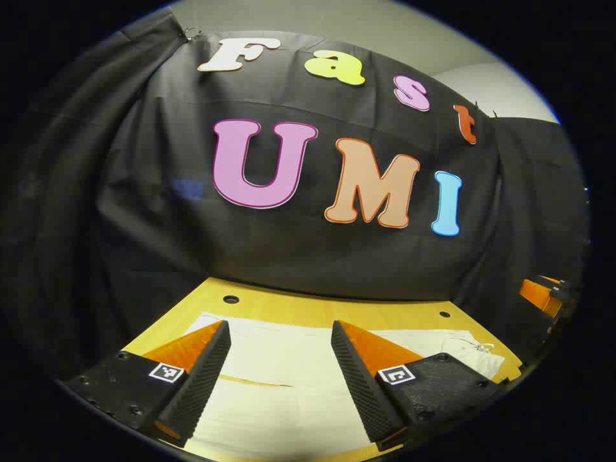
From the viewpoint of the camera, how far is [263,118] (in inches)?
18.71

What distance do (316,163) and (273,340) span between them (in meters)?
0.518

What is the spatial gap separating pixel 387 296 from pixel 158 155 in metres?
0.916

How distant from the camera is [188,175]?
0.511 meters

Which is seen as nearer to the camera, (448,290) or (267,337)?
(267,337)

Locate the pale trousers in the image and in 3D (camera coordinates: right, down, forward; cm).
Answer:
[285, 366], at (-3.7, 32.6, 34.7)

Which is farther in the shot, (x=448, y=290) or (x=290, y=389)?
(x=448, y=290)

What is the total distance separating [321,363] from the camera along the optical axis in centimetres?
36.6

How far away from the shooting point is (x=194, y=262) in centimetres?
61.7

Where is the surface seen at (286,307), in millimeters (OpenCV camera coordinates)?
(-61, 263, 584)

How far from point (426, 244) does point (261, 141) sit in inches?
23.30

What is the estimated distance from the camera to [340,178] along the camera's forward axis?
52.6 centimetres

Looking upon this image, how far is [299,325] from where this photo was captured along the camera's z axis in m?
0.503

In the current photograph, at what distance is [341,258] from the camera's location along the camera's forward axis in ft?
1.990

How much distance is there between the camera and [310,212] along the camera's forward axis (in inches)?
21.86

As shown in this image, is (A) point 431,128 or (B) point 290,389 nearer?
(B) point 290,389

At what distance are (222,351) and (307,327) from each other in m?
0.434

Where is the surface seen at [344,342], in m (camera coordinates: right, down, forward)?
(0.028, 0.088, 0.122)

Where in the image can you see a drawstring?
(487,346)

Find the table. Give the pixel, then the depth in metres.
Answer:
[317,309], 0.592 metres
